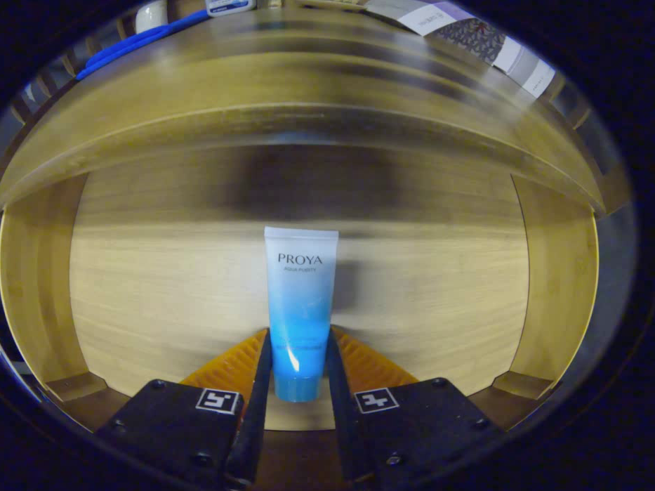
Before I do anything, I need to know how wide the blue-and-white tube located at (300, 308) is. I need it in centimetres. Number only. 3.2
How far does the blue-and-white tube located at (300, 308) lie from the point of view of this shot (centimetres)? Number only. 10.7
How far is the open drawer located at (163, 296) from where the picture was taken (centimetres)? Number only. 13.2
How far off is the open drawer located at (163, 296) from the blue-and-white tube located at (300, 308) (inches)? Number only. 3.9
